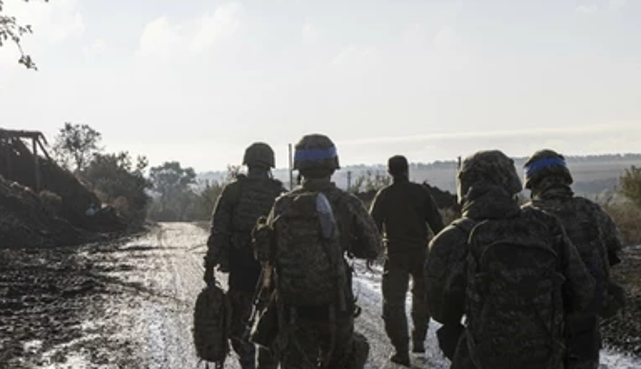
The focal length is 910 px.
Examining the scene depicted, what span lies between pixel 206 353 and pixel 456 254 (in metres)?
4.07

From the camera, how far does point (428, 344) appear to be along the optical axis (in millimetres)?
10781

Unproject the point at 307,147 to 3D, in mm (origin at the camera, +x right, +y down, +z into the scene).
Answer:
(-84, -249, 6248)

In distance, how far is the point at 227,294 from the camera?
320 inches

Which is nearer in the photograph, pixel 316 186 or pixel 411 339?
pixel 316 186

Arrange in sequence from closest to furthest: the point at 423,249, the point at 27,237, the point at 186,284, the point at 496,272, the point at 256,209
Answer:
1. the point at 496,272
2. the point at 256,209
3. the point at 423,249
4. the point at 186,284
5. the point at 27,237

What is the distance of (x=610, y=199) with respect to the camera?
111 feet

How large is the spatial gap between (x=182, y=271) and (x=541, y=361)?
660 inches

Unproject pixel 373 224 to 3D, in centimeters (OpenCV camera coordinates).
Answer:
(38, 29, 654)

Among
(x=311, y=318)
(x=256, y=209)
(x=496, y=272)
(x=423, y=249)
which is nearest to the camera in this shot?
(x=496, y=272)

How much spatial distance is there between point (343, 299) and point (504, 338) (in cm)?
192

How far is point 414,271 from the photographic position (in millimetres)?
10070

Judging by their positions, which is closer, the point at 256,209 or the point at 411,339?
the point at 256,209

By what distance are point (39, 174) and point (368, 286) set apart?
2850 cm

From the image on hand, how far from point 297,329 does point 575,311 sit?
2.13 metres

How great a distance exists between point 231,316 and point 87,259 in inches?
658

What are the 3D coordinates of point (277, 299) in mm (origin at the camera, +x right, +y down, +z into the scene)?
(-282, 767, 6066)

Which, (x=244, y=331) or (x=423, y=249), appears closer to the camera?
(x=244, y=331)

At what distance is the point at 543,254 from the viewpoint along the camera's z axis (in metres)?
4.18

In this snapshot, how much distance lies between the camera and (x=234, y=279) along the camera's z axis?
8.04 metres

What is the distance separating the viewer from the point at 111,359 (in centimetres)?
1030

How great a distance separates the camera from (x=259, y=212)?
25.5ft

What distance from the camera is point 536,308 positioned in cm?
413
